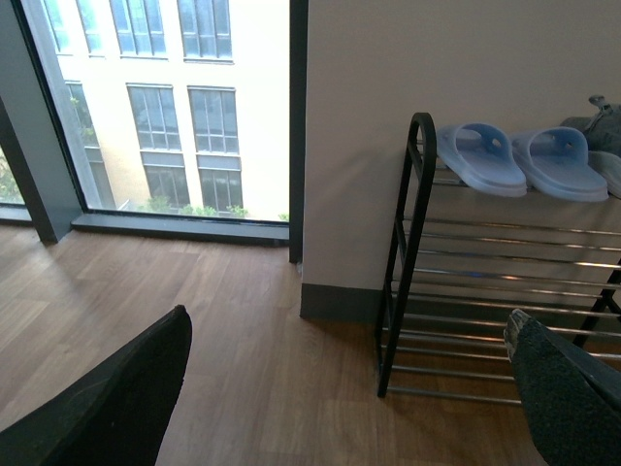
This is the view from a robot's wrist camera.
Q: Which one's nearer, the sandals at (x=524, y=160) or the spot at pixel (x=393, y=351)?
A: sandals at (x=524, y=160)
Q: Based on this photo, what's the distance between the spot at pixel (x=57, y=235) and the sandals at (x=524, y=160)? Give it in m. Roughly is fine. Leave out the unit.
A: 1.39
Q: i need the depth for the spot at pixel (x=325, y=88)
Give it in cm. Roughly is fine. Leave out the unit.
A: 64
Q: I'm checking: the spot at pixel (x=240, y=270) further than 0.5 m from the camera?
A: Yes.
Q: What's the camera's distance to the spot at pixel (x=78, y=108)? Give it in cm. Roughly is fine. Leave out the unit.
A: 125
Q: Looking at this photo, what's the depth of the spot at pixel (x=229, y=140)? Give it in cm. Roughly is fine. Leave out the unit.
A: 125
